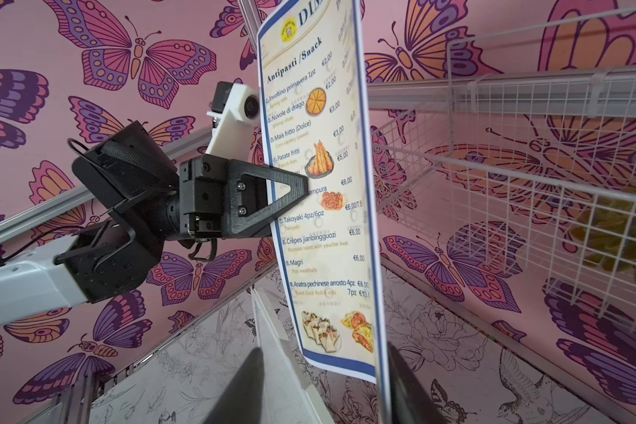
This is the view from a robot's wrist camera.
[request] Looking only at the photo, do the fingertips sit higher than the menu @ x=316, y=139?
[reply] No.
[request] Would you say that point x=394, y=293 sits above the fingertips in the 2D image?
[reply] Yes.
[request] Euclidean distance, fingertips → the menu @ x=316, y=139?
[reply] 6 inches.
